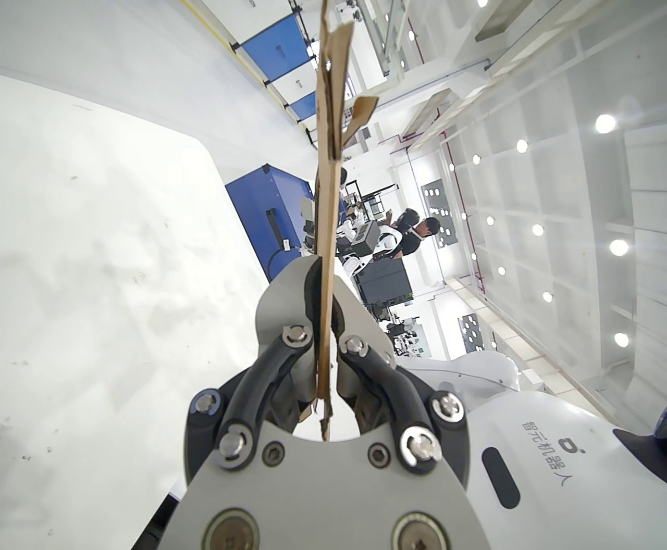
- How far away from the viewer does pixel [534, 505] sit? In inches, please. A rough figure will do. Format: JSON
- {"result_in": 8}
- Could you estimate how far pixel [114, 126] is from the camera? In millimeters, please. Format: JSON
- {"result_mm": 427}
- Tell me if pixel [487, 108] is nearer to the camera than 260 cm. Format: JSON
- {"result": false}
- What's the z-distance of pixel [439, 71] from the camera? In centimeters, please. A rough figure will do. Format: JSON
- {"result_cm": 488}
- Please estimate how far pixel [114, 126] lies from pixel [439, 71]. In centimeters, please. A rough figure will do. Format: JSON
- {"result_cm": 662}
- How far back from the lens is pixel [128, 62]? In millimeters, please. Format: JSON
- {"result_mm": 1431}
